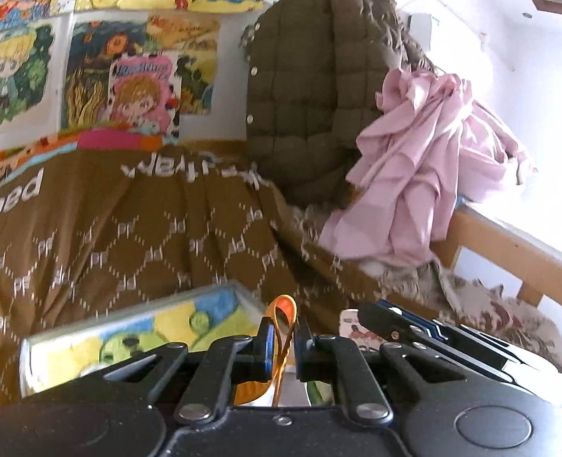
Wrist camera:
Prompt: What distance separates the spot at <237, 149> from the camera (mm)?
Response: 1018 mm

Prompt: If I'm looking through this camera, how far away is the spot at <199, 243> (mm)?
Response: 518 mm

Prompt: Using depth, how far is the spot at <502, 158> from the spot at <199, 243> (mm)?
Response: 664 mm

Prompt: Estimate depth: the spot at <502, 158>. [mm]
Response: 529 mm

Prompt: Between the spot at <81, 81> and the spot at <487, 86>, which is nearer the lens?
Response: the spot at <81, 81>

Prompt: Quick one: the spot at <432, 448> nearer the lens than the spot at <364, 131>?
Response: yes

